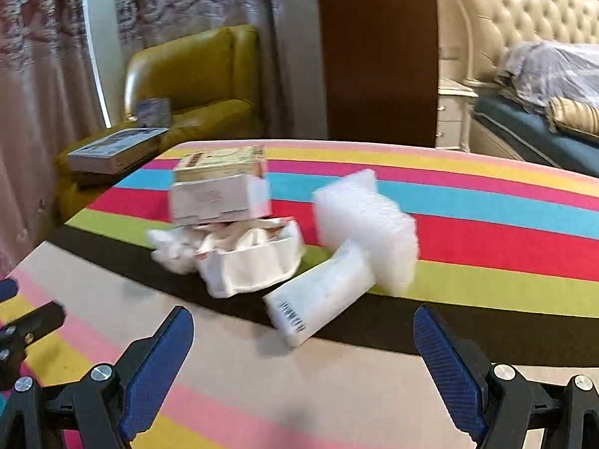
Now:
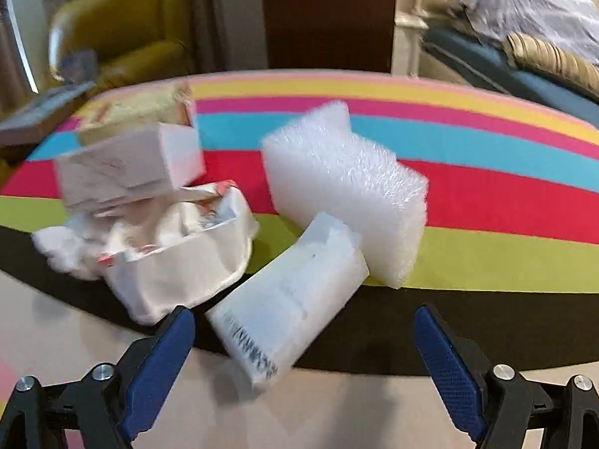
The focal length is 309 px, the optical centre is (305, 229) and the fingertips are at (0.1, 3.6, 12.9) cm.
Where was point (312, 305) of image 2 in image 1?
[333, 291]
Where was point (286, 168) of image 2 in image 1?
[328, 215]
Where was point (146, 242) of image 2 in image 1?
[229, 248]
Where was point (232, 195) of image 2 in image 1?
[290, 225]
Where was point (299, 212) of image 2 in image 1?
[334, 243]
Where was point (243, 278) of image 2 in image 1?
[292, 277]
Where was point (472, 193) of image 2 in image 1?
[473, 239]
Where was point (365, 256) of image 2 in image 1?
[372, 268]
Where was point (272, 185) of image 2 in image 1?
[317, 226]
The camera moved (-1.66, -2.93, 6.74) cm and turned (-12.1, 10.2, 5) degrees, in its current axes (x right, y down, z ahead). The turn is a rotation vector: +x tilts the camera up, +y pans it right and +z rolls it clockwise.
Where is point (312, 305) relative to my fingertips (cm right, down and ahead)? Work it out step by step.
Match in image 1: (333, 291)
Lens distortion: small
Without the rotation = (333, 291) rotated by (12.1, -10.2, -5) degrees = (280, 225)
Disparity in y = 225 - 305 = -80 px
Pixels from centre = 225 - 229 = -4 px
Depth = (focal length × move down - pixels from centre × move ahead) / disparity = (309 × (-2.93) - (-4) × 6.74) / (-80) = (-905.37 - (-26.96)) / (-80) = -878.41 / (-80) = 11.0 cm
Right of the camera = (x - centre x) × depth / focal length = (312 - 305) × 11.0 / 309 = 0.2 cm
Down from the camera = (y - centre y) × depth / focal length = (305 - 229) × 11.0 / 309 = 2.7 cm
From the fingertips = (right, down, depth) - fingertips = (0.2, 2.7, 11.0) - (0.1, 3.6, 12.9) = (0.1, -0.9, -1.9) cm
Between the fingers? maybe
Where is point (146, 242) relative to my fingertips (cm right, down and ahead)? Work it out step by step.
Match in image 1: (229, 248)
Lens distortion: significant, but it mostly cancels in the depth
Without the rotation = (229, 248) rotated by (12.1, -10.2, -5) degrees = (166, 191)
Disparity in y = 191 - 242 = -51 px
Pixels from centre = 191 - 229 = -38 px
Depth = (focal length × move down - pixels from centre × move ahead) / disparity = (309 × (-2.93) - (-38) × 6.74) / (-51) = (-905.37 - (-256.12)) / (-51) = -649.25 / (-51) = 12.7 cm
Right of the camera ≈ -7.2 cm
Down from the camera ≈ 0.6 cm
From the fingertips = (right, down, depth) - fingertips = (-7.2, 0.6, 12.7) - (0.1, 3.6, 12.9) = (-7.3, -3.0, -0.2) cm
Between the fingers? no
